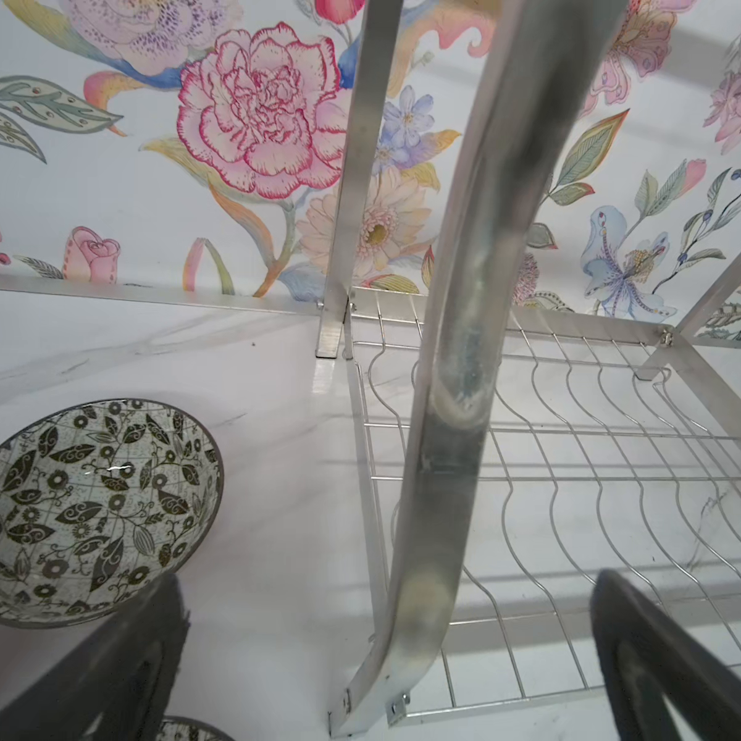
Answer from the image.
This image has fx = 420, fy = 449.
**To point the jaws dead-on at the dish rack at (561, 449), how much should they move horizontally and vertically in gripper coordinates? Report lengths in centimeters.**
right by 16.4 and down by 15.4

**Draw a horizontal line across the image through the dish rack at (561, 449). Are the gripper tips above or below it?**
below

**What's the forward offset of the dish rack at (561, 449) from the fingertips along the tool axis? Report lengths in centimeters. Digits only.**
24.8

